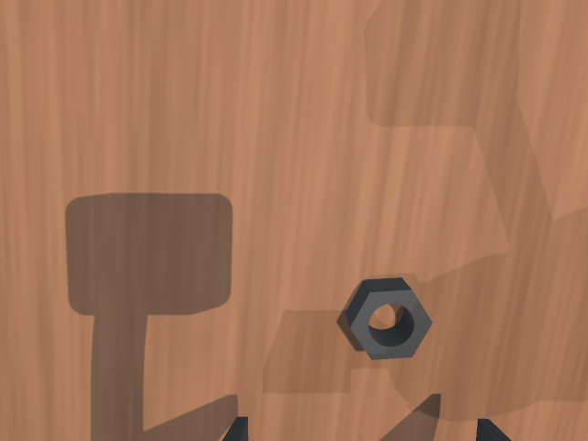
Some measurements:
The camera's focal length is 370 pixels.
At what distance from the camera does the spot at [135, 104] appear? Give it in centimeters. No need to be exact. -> About 13 cm.
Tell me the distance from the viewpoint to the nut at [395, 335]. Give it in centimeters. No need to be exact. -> About 14 cm.
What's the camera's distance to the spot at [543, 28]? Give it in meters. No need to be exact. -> About 0.13 m.
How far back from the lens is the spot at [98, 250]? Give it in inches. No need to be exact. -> About 6 in.
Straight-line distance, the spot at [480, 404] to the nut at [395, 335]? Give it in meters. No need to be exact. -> About 0.05 m.
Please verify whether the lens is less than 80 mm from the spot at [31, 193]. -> Nope.
